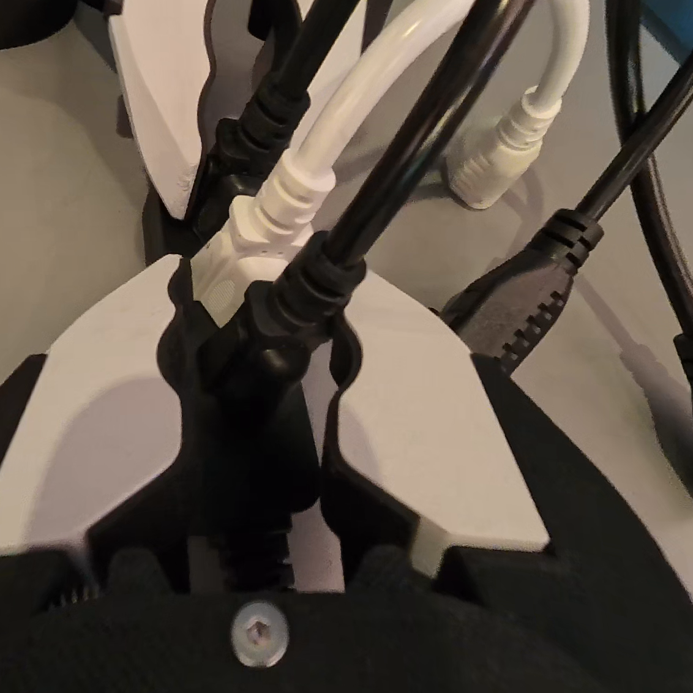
Let me check the distance from the surface at (559, 450) to the surface at (60, 682). Answer in a sentence.

That's roughly 7.1 cm.

is the camera less than 5 cm away from the surface at (435, 576)

no

Depth to the surface at (90, 433), please. Answer in a sentence.

It's about 7.4 cm away.

What's the depth of the surface at (60, 682) in this frame? Tell me briefly.

Somewhere near 4.7 cm.

